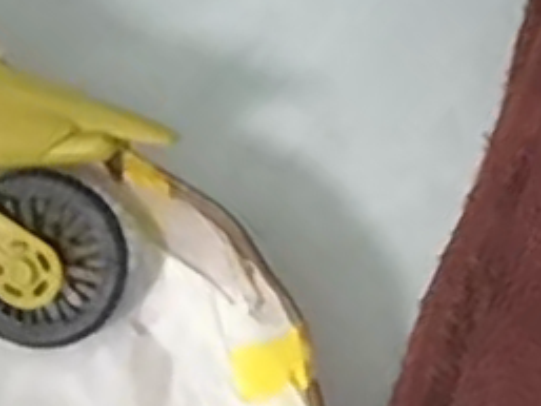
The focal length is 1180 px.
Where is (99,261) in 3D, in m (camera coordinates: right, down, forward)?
(-0.037, 0.013, 0.253)

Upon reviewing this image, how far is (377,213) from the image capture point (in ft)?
0.905

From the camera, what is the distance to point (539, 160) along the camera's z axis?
271 mm

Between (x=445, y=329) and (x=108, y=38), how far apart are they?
0.107 metres

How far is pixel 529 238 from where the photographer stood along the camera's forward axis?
26.5 centimetres

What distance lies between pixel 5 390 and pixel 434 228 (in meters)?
0.104

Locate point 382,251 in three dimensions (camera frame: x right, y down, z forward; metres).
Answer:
(0.026, 0.011, 0.272)

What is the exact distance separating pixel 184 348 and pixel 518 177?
0.086m

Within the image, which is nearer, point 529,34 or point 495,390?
point 495,390

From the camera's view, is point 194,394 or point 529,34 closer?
point 194,394

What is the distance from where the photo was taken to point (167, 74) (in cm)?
28.7

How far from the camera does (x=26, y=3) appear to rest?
0.290 m

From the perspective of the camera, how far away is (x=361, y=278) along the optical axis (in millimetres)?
271

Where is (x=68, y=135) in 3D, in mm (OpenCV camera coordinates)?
(-41, -14, 239)

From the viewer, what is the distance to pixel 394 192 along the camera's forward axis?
27.7 centimetres

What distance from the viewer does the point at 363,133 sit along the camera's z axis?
0.283 metres

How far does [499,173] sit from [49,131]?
0.341 ft

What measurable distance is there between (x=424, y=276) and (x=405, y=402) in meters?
0.030

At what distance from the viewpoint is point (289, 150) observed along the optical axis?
0.928ft
